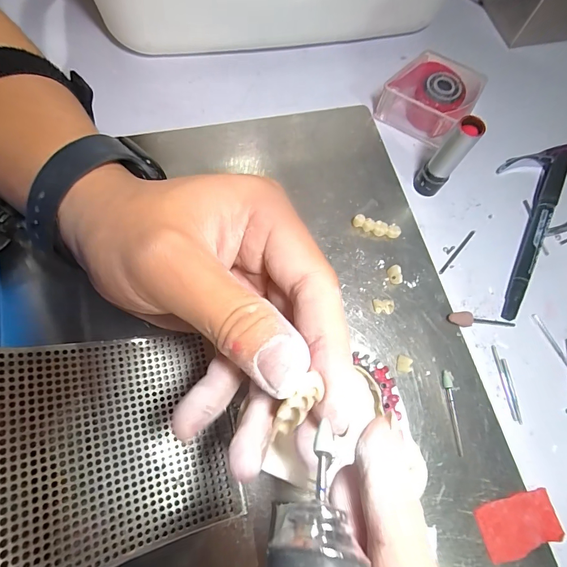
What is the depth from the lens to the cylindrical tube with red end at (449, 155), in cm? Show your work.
Edge pixels: (480, 119), (418, 193)
Real size across the view: about 6.4 cm
Size in pixels = sqrt((480 - 418)^2 + (193 - 119)^2) = 97 px
Focal length: about 350 px
Depth = focal length * real size / size in pixels = 350 * 6.4 / 97 = 23.1 cm
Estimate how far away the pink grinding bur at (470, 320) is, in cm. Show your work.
Edge pixels: (449, 322), (514, 322)
Real size across the view: about 4.1 cm
Size in pixels = 514 - 449 = 65 px
Depth = focal length * real size / size in pixels = 350 * 4.1 / 65 = 22.1 cm
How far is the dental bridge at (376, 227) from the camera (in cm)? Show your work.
Edge pixels: (352, 219), (400, 234)
Real size across the view: about 3.4 cm
Size in pixels = sqrt((400 - 352)^2 + (234 - 219)^2) = 50 px
Depth = focal length * real size / size in pixels = 350 * 3.4 / 50 = 23.8 cm
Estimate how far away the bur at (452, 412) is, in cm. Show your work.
Edge pixels: (447, 370), (459, 456)
Real size across the view: about 5.1 cm
Size in pixels = sqrt((459 - 447)^2 + (456 - 370)^2) = 87 px
Depth = focal length * real size / size in pixels = 350 * 5.1 / 87 = 20.5 cm
